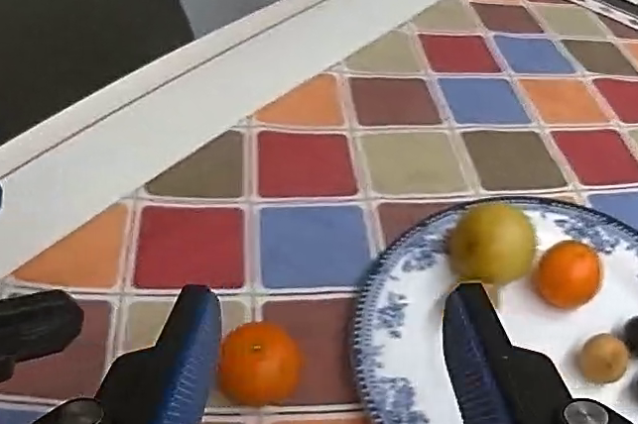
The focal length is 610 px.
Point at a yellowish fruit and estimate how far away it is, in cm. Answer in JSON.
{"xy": [490, 247], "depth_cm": 32.1}
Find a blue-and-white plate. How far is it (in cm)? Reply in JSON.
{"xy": [397, 336], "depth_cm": 30.7}
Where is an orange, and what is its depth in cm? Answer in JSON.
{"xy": [259, 359], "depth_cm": 27.0}
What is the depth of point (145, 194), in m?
0.392
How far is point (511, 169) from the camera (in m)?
0.430
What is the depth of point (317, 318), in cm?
32.5
